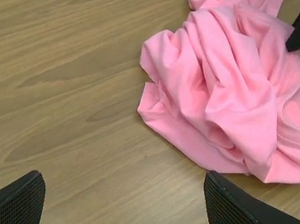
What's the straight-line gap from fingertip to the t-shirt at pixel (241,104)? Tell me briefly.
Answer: Distance is 24.1 centimeters.
